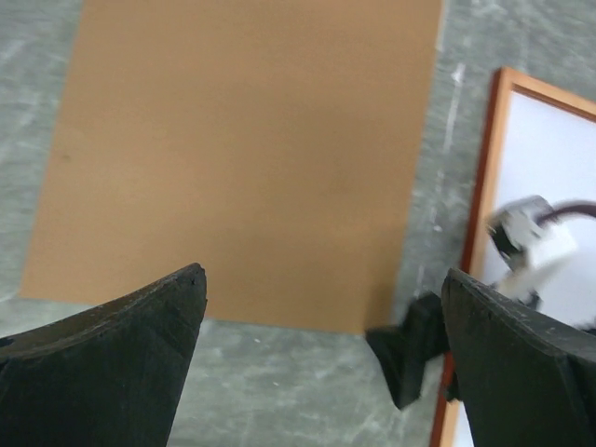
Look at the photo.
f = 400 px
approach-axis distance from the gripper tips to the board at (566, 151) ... 285 mm
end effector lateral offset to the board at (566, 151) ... 269 mm to the right
